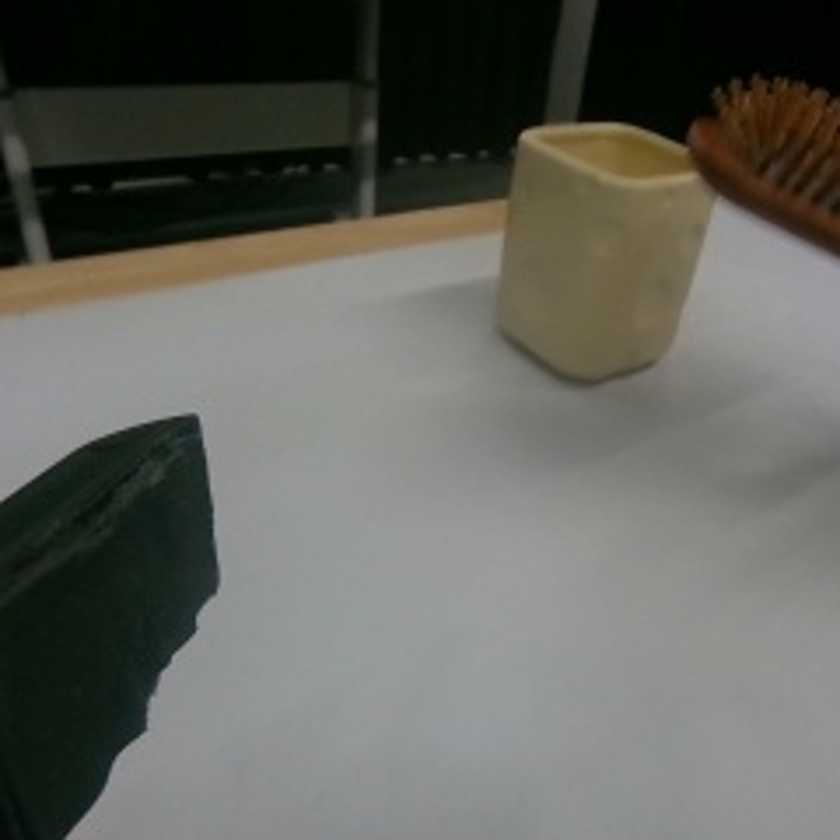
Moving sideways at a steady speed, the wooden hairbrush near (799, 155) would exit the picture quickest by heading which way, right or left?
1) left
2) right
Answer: 2
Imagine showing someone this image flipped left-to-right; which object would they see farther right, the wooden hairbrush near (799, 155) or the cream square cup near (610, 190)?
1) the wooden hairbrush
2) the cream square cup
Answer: 2
